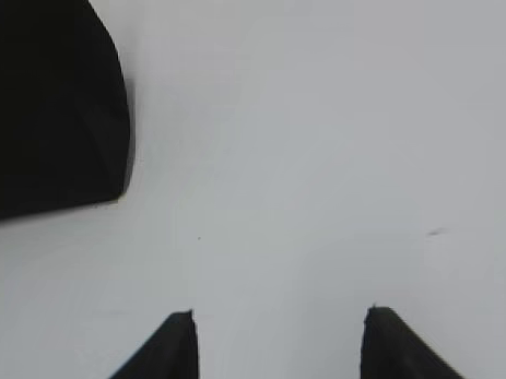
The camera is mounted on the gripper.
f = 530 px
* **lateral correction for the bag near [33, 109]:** left
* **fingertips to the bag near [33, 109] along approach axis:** 28 cm
